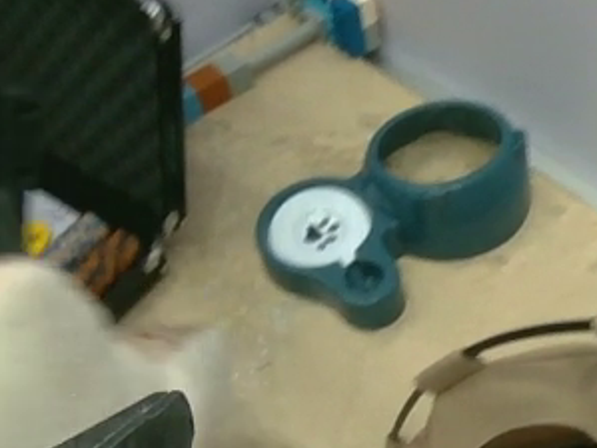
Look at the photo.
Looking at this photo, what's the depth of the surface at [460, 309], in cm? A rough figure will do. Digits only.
67

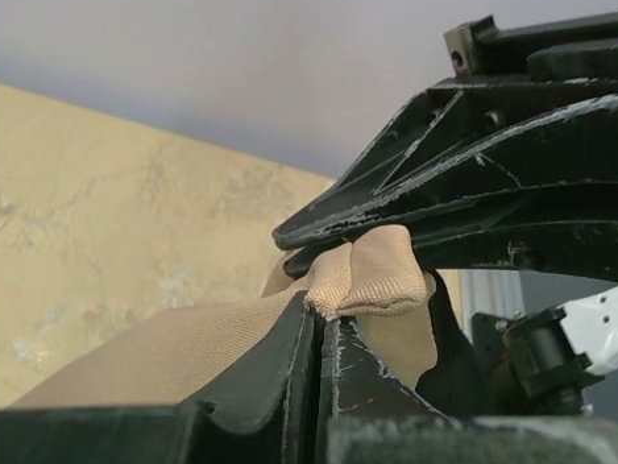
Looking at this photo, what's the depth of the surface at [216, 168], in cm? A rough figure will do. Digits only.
68

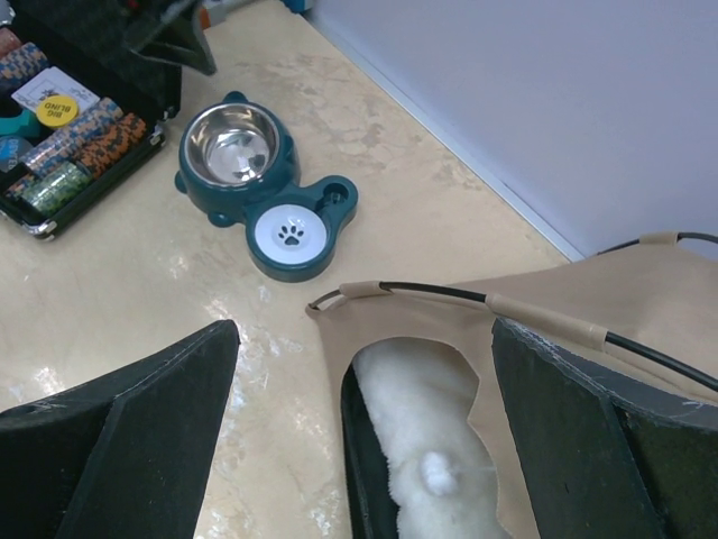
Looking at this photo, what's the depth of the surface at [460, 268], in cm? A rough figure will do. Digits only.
61

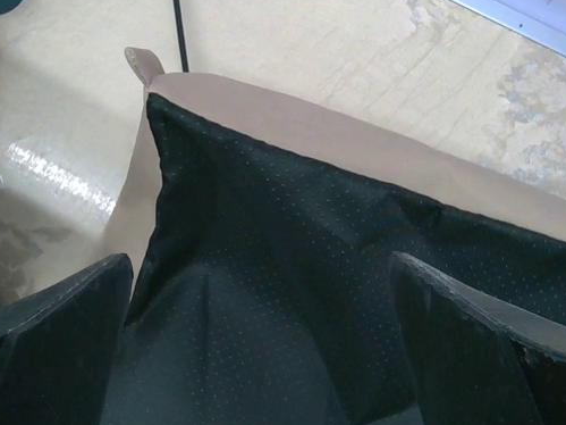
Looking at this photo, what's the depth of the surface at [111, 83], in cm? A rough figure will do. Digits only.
40

